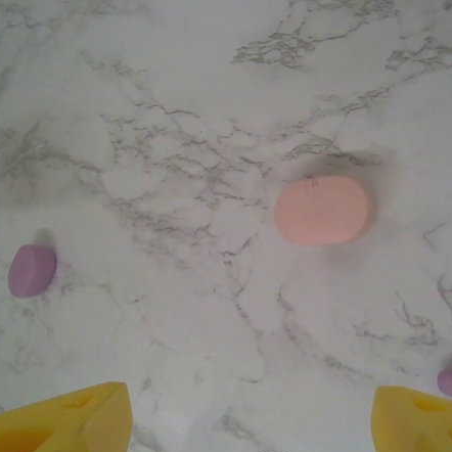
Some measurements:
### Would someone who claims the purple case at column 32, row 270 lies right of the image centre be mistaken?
Yes.

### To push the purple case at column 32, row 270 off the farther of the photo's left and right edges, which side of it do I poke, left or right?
Left.

